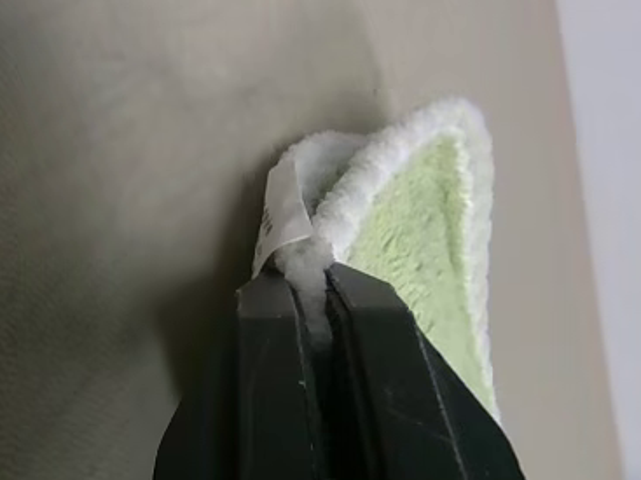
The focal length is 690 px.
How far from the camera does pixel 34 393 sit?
0.08 m

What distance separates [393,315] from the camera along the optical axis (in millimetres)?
80

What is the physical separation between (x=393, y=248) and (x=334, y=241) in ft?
0.15

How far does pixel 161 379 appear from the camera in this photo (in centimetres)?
9.8

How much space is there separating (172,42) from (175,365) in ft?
0.16

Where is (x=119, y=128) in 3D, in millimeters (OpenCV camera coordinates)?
(-27, -15, 92)

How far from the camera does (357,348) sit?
0.07 m

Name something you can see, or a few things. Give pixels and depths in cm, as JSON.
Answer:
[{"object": "white loop tag", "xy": [289, 206], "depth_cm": 10.9}]

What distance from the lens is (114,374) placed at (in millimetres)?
90

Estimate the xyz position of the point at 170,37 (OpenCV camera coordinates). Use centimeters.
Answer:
(-2.3, -3.1, 10.2)

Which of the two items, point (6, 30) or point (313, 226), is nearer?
point (6, 30)

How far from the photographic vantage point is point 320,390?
0.08m

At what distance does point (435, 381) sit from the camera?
0.236ft

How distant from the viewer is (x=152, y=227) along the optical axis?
97 mm

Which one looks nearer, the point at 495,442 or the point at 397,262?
the point at 495,442

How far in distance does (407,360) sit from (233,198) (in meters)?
0.05

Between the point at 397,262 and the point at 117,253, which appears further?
the point at 397,262
